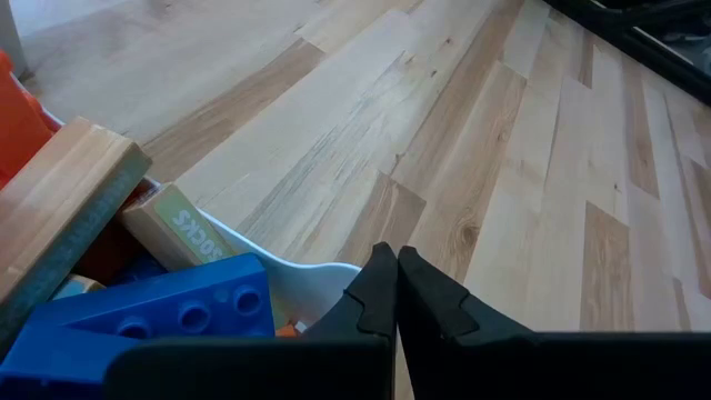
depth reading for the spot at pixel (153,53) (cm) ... 24
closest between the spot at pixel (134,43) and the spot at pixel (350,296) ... spot at pixel (350,296)
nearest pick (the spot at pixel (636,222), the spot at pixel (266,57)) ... spot at pixel (266,57)
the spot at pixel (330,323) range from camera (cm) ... 6
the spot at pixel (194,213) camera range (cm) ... 13
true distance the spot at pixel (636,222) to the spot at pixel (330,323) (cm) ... 38
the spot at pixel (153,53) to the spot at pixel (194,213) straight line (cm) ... 17
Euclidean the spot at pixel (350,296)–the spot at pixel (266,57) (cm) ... 26
